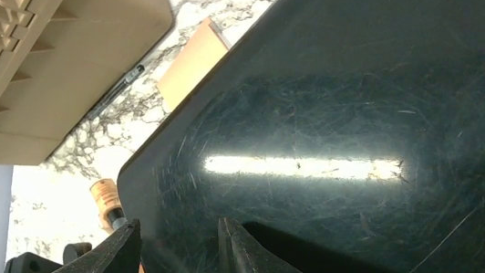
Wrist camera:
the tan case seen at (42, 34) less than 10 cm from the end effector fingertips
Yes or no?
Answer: no
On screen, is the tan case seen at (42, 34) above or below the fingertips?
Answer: above
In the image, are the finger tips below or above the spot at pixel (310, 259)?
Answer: above
